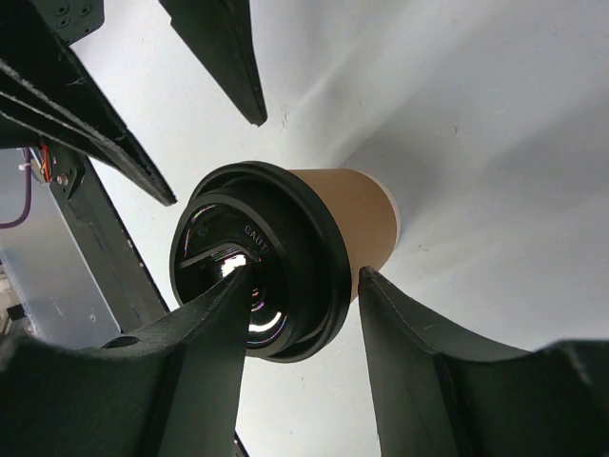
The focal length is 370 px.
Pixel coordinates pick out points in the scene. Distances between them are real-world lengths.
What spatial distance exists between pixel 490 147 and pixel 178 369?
172 millimetres

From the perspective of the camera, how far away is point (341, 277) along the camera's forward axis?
0.139 metres

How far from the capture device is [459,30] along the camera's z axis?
175 millimetres

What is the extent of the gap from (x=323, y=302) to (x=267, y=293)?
0.071 ft

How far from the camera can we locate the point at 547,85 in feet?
0.525

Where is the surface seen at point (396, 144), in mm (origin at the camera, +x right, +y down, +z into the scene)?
(48, -48, 207)

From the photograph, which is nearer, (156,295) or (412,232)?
(412,232)

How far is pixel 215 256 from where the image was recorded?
0.515 ft

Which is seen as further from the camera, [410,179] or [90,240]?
[90,240]

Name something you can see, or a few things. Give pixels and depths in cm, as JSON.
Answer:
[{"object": "cup", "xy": [362, 213], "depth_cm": 17.1}, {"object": "lid", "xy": [285, 243], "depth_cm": 13.4}]

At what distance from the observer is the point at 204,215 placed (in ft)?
0.506

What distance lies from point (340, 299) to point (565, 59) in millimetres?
138

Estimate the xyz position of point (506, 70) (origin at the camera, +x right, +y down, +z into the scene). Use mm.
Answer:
(90, -73, 167)

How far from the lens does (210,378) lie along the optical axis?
0.280 feet

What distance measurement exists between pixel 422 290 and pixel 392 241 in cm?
3.9

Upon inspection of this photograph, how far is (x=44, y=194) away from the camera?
0.524 metres

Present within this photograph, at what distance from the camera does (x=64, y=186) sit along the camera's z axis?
1.535ft
